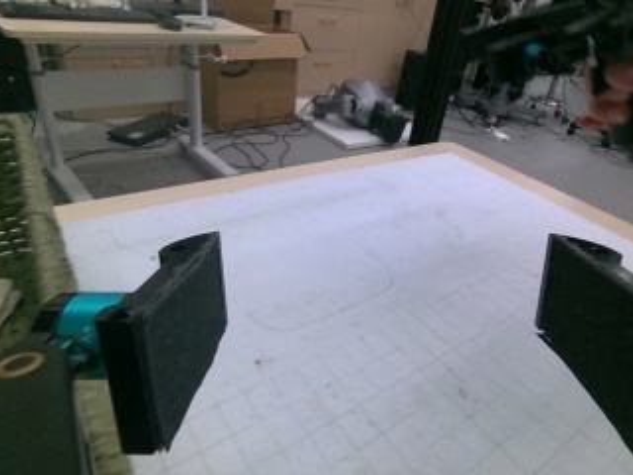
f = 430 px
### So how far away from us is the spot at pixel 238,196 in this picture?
20.1 inches

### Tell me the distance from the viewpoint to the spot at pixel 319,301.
14.5 inches

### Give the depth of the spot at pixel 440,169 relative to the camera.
25.6 inches

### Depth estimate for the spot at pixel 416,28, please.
130.7 inches

